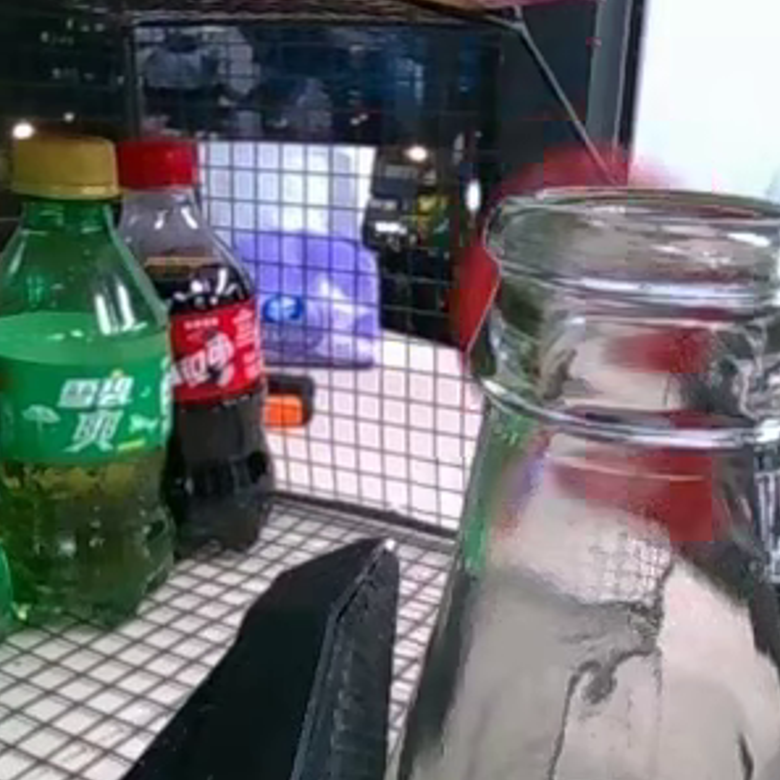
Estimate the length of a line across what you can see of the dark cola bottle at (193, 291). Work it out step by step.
True size ≈ 16.0 cm
Edge pixels: (168, 141), (237, 550)
Size in the image = √((237 - 168)² + (550 - 141)²) = 415 px
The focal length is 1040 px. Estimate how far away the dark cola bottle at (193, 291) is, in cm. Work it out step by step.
Distance from the camera = focal length × true size / size in the image = 1040 × 16.0 / 415 = 40.1 cm
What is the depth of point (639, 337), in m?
0.082
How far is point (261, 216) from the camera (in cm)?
68.9
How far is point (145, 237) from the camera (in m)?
0.383
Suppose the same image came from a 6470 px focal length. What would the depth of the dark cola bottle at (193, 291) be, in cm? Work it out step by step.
Distance from the camera = focal length × true size / size in the image = 6470 × 16.0 / 415 = 249.4 cm
